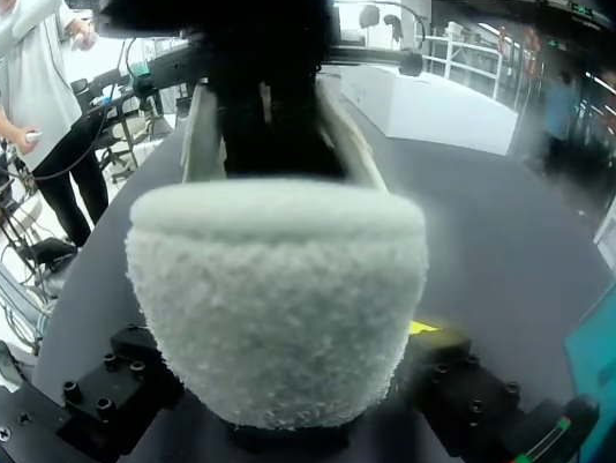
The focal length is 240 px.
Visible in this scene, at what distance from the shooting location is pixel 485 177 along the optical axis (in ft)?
0.907

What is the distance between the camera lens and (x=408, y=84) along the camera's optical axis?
284mm

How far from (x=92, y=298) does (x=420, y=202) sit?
29.9 cm

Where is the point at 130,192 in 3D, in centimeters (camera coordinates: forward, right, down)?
(23.0, -20.8, -4.6)

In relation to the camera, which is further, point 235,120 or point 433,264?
point 433,264

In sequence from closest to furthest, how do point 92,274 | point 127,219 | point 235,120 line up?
point 235,120, point 92,274, point 127,219

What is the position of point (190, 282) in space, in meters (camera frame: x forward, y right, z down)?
(0.041, -0.022, 0.010)

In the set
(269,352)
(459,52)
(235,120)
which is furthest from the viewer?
(459,52)

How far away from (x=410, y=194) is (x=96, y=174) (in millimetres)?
1334

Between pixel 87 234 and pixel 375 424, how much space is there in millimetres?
1314

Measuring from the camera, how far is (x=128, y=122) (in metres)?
1.584

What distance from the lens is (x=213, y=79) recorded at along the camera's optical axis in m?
0.089

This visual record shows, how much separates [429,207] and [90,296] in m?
0.308

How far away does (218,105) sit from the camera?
0.102 meters

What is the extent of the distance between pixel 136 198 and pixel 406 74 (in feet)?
0.893

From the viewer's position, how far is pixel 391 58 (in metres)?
0.089

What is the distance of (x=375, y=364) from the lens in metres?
0.053

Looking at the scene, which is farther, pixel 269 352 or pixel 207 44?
pixel 207 44

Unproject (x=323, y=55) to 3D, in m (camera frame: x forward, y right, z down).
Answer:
(0.092, 0.008, -0.081)

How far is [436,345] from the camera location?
6.3 cm

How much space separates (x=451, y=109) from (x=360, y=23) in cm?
445.8

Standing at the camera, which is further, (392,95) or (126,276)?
(392,95)

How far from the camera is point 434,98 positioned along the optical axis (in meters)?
0.296
